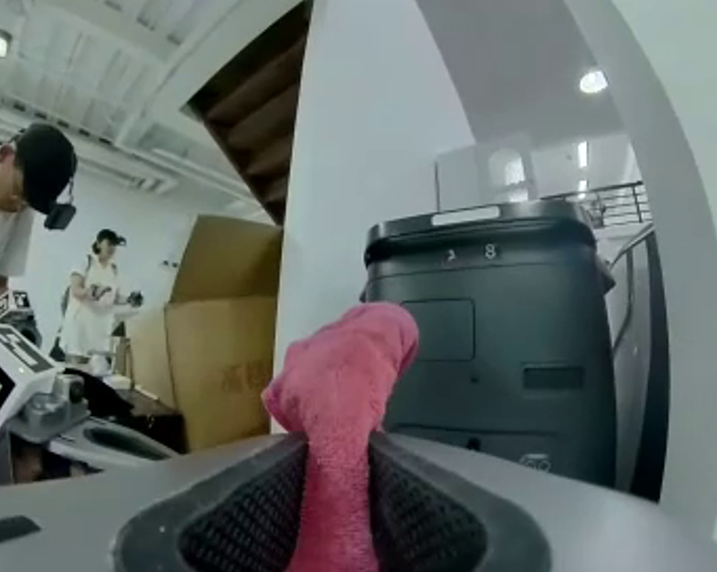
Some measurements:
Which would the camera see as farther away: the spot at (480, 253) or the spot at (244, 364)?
spot at (244, 364)
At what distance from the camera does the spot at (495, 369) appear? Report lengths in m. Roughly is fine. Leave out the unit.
0.6
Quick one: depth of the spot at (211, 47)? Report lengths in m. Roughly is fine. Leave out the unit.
1.4
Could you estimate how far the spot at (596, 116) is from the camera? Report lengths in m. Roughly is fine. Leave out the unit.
3.0
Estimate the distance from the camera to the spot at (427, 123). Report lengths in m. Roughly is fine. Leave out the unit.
1.9
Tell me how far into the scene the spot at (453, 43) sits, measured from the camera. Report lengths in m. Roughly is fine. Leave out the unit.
2.5
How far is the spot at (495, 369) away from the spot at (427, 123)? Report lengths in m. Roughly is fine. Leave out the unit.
1.8
